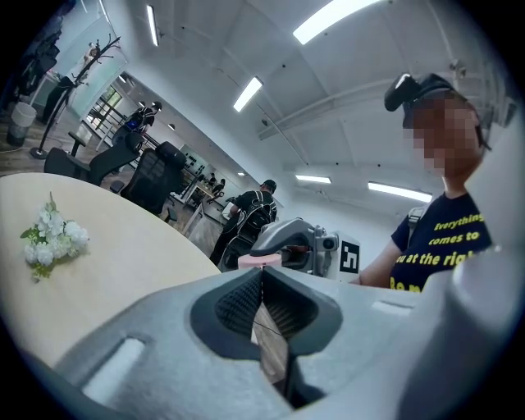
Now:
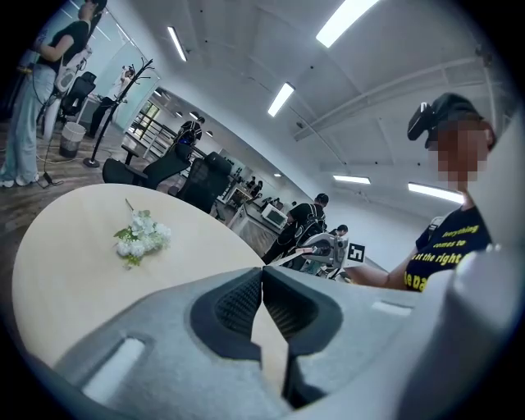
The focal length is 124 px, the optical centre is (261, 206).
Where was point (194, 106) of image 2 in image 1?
[158, 96]
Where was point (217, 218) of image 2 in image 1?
[167, 219]
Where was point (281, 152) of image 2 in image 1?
[245, 149]
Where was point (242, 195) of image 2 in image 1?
[203, 194]
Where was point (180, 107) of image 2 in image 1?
[144, 97]
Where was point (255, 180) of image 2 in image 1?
[216, 177]
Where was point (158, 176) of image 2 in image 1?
[103, 169]
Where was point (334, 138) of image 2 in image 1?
[298, 138]
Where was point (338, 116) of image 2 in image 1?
[304, 116]
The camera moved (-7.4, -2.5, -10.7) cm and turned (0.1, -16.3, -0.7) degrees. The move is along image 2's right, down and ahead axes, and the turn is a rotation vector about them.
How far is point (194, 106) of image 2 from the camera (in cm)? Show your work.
Match in image 1: (158, 96)
Lens distortion: too large to triangulate
Depth ≈ 301.0 cm
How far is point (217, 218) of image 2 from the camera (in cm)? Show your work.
Match in image 1: (167, 219)
Lens distortion: too large to triangulate
Depth ≈ 134.4 cm
